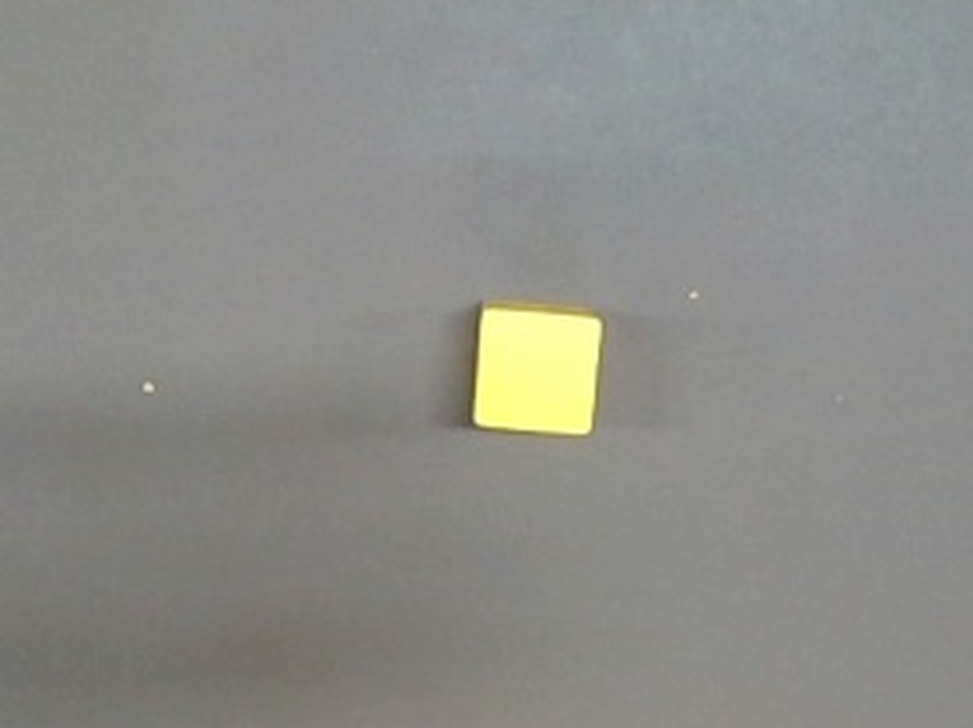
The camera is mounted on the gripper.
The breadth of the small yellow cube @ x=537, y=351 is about 5.0 cm.
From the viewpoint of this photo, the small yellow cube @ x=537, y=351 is 56.6 cm away.
